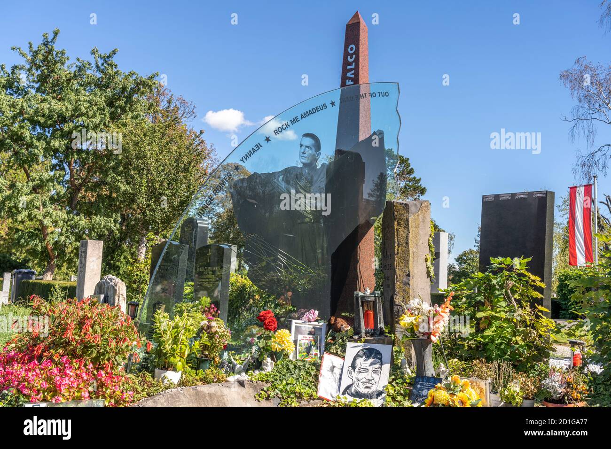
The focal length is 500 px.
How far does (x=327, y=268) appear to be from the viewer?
7789 millimetres

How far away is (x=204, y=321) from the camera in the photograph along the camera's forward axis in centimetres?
594

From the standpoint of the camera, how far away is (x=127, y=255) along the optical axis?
21453 millimetres

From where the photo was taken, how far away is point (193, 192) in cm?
2055

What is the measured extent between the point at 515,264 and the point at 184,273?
475 centimetres

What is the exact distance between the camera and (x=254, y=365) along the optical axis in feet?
19.6

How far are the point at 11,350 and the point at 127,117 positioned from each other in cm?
1961

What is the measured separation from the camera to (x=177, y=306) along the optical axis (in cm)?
709

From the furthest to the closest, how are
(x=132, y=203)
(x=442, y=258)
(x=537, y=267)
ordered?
1. (x=132, y=203)
2. (x=442, y=258)
3. (x=537, y=267)

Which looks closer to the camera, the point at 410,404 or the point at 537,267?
the point at 410,404

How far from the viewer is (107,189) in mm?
22297

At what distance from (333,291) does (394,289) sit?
2.19 m

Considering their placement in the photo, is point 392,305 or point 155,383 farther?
point 392,305

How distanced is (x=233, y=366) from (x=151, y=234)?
12273mm

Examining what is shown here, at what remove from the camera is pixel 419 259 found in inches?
275

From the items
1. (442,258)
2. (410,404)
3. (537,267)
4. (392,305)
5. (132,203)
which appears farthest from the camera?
(132,203)

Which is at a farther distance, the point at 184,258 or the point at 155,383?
the point at 184,258

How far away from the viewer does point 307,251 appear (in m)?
7.70

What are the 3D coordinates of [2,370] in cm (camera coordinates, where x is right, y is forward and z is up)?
(-264, 434, -127)

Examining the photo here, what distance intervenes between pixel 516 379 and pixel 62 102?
2128 cm

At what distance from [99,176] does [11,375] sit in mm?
19818

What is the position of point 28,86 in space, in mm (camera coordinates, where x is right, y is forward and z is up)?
(-12402, 22375, 6207)

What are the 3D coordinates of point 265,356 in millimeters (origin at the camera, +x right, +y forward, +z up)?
(-479, 6016, -1589)
